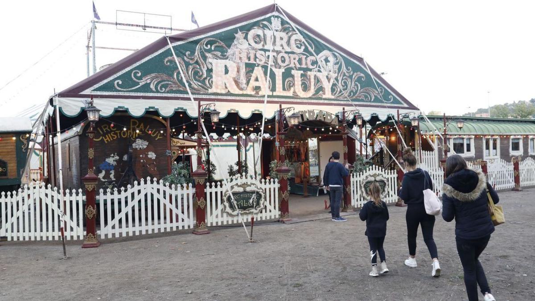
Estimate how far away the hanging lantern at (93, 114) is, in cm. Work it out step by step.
Opposite edges: (92, 104), (92, 122)
Real size: about 36.3 cm
Apparent size = 122 - 104 = 18 px
Focal length: about 390 px
Distance from the camera = focal length * real size / apparent size = 390 * 36.3 / 18 = 786.5 cm
